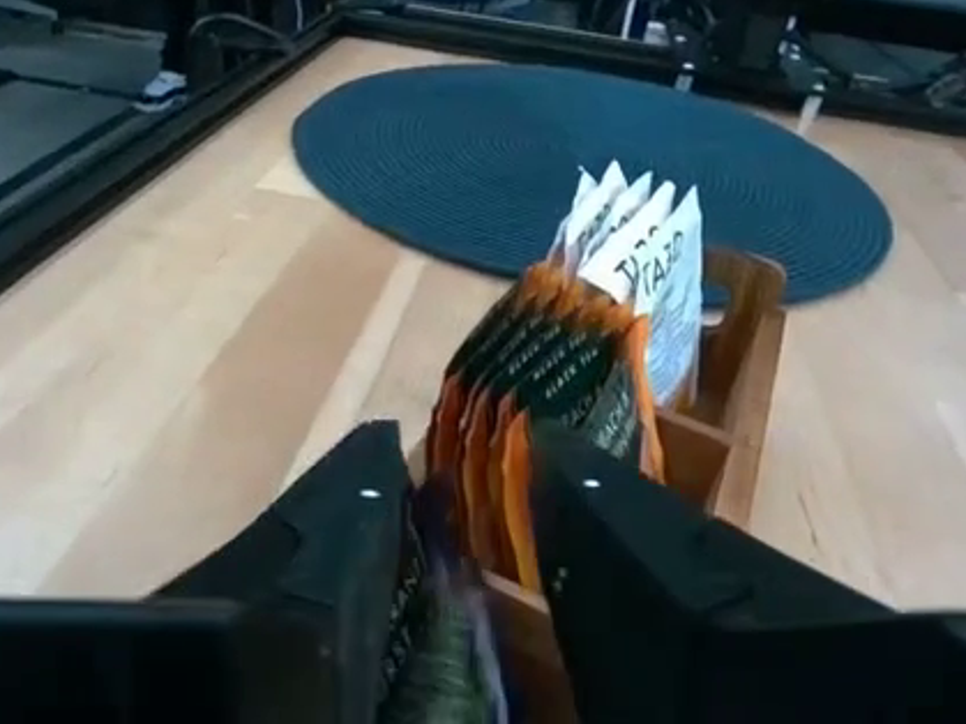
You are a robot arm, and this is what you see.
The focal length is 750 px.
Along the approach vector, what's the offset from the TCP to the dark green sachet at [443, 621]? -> 1.0 centimeters
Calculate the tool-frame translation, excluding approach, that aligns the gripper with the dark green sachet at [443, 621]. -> left 0.2 centimeters, then down 4.1 centimeters
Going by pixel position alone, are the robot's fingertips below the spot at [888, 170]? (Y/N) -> Y
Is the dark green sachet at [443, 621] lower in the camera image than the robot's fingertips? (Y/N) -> Y
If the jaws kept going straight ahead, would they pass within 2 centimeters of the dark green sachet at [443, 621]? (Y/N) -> N
